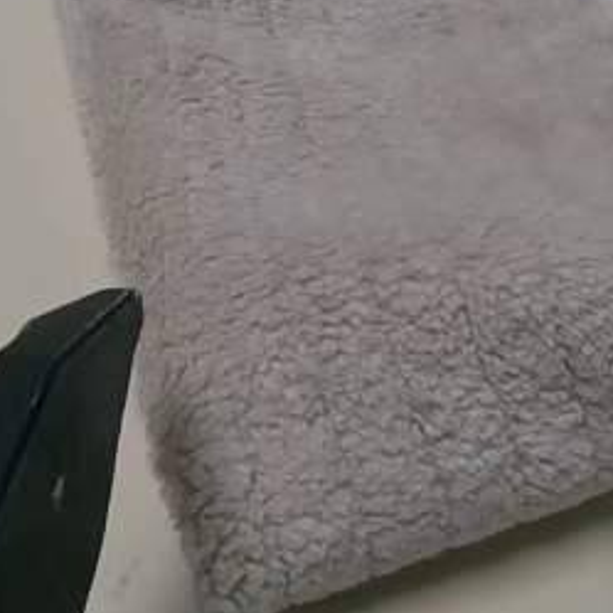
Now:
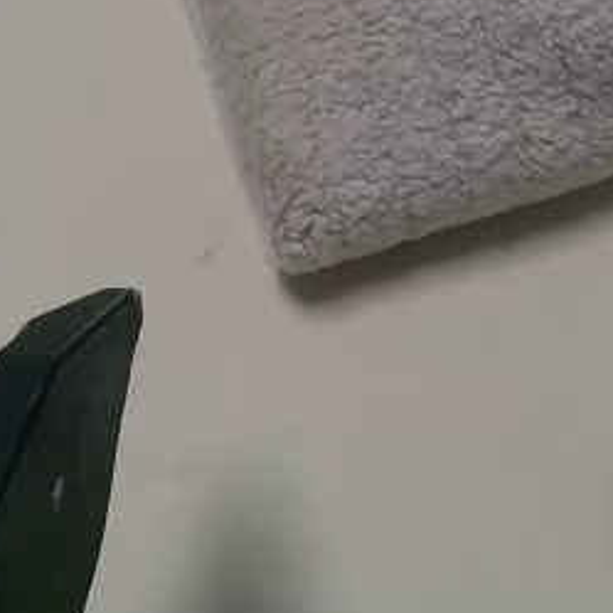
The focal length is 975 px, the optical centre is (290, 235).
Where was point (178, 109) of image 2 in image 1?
hidden
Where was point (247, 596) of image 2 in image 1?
out of view
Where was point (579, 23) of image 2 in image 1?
[587, 319]
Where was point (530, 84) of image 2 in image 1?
[526, 391]
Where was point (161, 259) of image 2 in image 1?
hidden
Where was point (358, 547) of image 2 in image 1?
out of view
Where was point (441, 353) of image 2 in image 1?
out of view
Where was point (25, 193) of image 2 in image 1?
out of view
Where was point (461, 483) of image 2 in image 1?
out of view
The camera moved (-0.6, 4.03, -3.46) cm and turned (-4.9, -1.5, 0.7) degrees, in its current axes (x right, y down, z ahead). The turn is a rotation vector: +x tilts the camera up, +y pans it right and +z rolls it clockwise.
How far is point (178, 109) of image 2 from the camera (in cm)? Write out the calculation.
In image 1: hidden, so can't triangulate
Depth by eye ≈ 20.9 cm
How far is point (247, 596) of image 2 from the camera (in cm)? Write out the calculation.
In image 1: out of view, so can't triangulate
Depth by eye ≈ 15.3 cm
